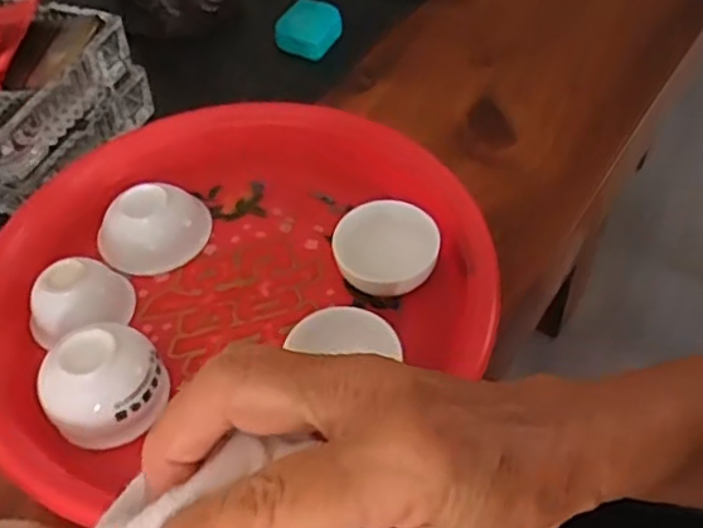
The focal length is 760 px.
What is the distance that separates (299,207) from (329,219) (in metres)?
0.020

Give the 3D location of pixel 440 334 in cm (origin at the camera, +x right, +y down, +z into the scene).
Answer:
(4.5, 3.6, 38.4)

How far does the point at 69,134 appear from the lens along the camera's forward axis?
0.452m

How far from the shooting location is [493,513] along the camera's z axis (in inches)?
8.21

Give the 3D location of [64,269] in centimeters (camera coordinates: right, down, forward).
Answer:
(-14.1, 0.2, 38.1)

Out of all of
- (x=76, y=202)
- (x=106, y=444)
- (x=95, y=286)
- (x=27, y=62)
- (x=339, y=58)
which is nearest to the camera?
(x=106, y=444)

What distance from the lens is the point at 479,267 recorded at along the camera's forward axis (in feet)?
1.271

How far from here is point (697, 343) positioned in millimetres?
1167

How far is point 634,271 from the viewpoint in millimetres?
1222

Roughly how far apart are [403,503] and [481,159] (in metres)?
0.305

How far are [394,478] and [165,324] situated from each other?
230 millimetres

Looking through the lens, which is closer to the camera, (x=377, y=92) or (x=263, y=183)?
(x=263, y=183)

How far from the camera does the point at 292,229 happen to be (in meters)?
0.429

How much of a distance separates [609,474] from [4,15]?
436mm

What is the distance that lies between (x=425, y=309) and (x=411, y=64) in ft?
0.680

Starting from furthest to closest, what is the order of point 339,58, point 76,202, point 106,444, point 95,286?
point 339,58, point 76,202, point 95,286, point 106,444

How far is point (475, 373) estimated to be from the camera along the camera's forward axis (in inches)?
14.83

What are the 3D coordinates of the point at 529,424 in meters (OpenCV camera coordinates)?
(0.053, 0.047, 0.223)

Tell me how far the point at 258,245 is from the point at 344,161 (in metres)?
0.071

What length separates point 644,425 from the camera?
254mm

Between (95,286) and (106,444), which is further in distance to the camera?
(95,286)

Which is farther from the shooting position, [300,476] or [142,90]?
[142,90]

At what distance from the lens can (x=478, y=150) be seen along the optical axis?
46.7 centimetres
